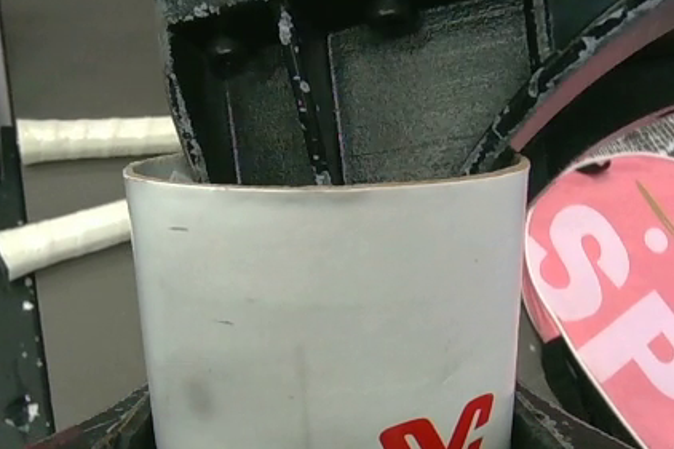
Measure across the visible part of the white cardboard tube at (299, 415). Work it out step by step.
Actual span: about 5.5 cm
Opposite edges: (154, 413), (510, 418)
Span in pixels = sqrt((510 - 154)^2 + (418 - 413)^2) = 356 px
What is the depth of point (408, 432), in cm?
8.4
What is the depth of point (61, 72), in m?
0.47
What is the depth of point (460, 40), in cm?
9.7
